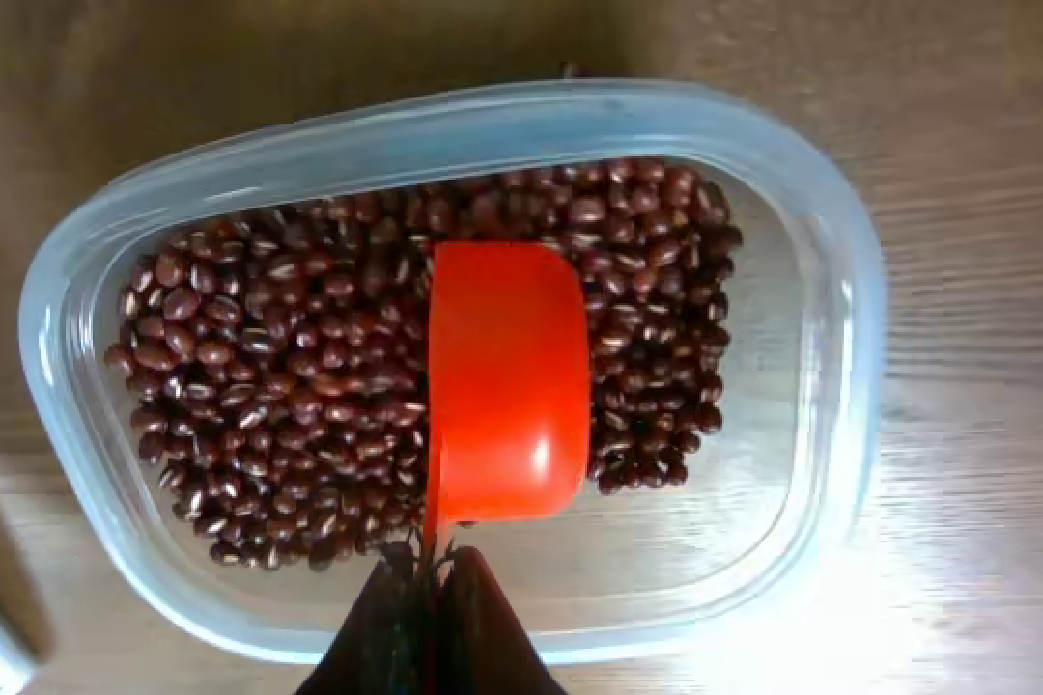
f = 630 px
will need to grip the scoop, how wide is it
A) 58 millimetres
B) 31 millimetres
B)
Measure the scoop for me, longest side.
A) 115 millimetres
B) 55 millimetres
B)
